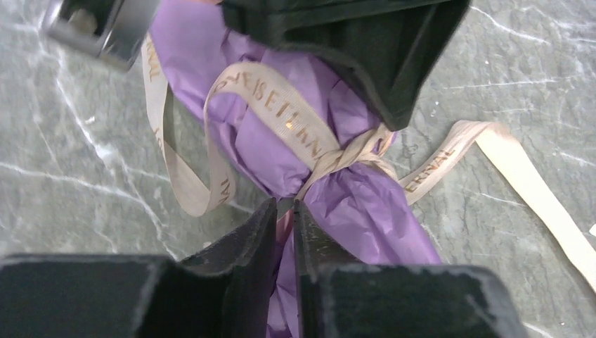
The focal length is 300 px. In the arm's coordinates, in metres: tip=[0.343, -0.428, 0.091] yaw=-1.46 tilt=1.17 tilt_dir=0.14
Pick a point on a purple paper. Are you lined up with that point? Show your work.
Purple paper: pixel (354, 201)
Going straight down, the gripper lands at: (294, 222)
Gap right in the image ≈ 0.036 m
Gap up in the image ≈ 0.006 m
Image right, in the arm's axes = (cos(yaw), sin(yaw)) = (cos(-1.46), sin(-1.46)) = (0.111, -0.994)
Image up, in the arm's axes = (-sin(yaw), cos(yaw)) = (0.994, 0.111)
Move = gap right · image right + gap up · image up = 0.036 · (0.111, -0.994) + 0.006 · (0.994, 0.111) = (0.010, -0.035) m
New position = tip + move = (0.343, -0.428) + (0.010, -0.035) = (0.353, -0.463) m
Distance to move = √(0.010² + (-0.035)²) = 0.036 m
Lined up (within 0.02 m)? 0.036 ≥ 0.02, so no
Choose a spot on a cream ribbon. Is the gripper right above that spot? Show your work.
Cream ribbon: pixel (249, 80)
Going straight down, the gripper lands at: (294, 222)
Gap right in the image ≈ -0.022 m
Gap up in the image ≈ 0.069 m
Image right, in the arm's axes = (cos(yaw), sin(yaw)) = (cos(-1.46), sin(-1.46)) = (0.111, -0.994)
Image up, in the arm's axes = (-sin(yaw), cos(yaw)) = (0.994, 0.111)
Move = gap right · image right + gap up · image up = -0.022 · (0.111, -0.994) + 0.069 · (0.994, 0.111) = (0.066, 0.030) m
New position = tip + move = (0.343, -0.428) + (0.066, 0.030) = (0.409, -0.398) m
Distance to move = √(0.066² + 0.030²) = 0.072 m
Lined up (within 0.02 m)? 0.072 ≥ 0.02, so no
